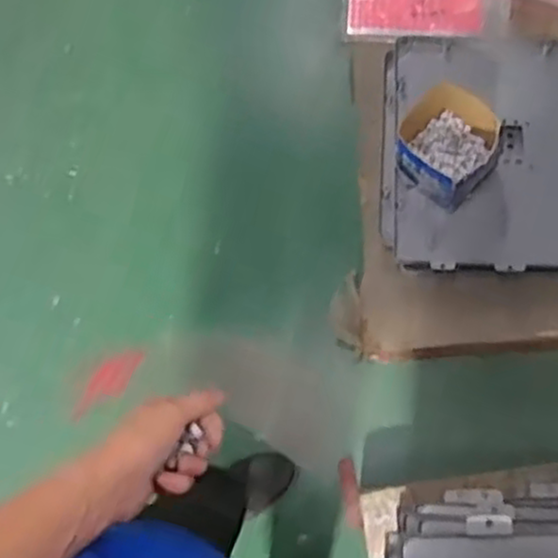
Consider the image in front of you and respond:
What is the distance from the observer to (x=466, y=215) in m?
1.209

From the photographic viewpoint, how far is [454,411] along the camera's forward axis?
1.301m

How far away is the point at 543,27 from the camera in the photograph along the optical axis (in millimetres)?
1343

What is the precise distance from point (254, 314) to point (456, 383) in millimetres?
399

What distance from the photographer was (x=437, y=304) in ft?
4.027

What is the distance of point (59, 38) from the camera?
5.107 ft

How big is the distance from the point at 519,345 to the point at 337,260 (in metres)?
0.371

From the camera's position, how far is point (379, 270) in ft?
4.208

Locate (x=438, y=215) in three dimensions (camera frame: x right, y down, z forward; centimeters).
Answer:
(27.1, -10.8, 121.5)

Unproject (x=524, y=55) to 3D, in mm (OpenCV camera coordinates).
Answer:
(451, -409, 1266)

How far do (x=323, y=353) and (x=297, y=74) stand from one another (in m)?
0.571

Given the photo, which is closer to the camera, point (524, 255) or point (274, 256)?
point (524, 255)

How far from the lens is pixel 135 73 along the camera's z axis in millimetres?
1514

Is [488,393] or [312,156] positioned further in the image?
[312,156]

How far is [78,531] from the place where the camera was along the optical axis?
495mm

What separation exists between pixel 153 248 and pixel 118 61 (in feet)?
1.333

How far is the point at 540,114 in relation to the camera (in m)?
1.240

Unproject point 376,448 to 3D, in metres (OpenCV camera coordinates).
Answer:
(0.176, 0.291, 1.336)

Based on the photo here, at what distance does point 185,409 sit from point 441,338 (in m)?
0.755

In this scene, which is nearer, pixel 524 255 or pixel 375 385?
pixel 524 255

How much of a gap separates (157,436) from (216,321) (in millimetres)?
906
